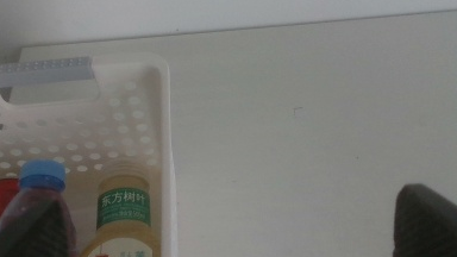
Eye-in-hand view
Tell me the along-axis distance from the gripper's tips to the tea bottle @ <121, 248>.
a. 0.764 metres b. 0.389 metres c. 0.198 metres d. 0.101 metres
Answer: c
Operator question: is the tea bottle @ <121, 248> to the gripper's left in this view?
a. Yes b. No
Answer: a
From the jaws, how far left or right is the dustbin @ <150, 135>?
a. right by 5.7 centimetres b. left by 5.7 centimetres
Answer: b
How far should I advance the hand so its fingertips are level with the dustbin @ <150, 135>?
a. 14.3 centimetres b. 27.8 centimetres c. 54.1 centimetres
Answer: b
